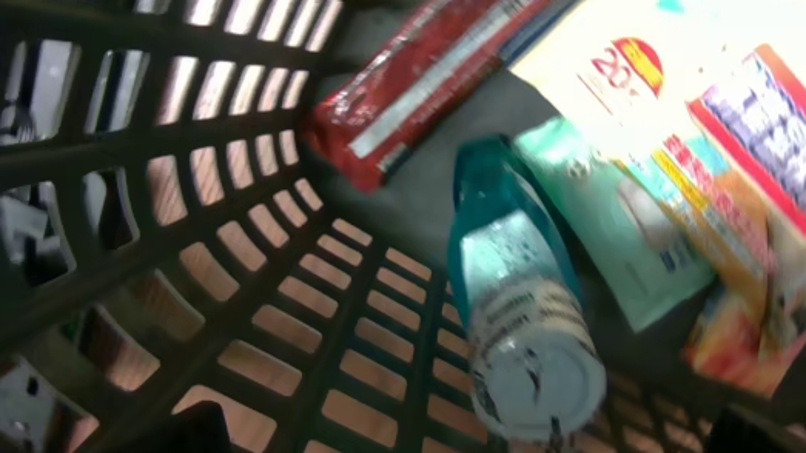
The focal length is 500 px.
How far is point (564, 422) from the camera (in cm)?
11.8
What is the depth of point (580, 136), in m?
0.247
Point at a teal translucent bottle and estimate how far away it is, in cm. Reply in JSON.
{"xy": [540, 373], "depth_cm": 11.5}
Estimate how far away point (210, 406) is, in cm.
9.1
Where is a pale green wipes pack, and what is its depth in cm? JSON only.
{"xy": [655, 271], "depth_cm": 26.5}
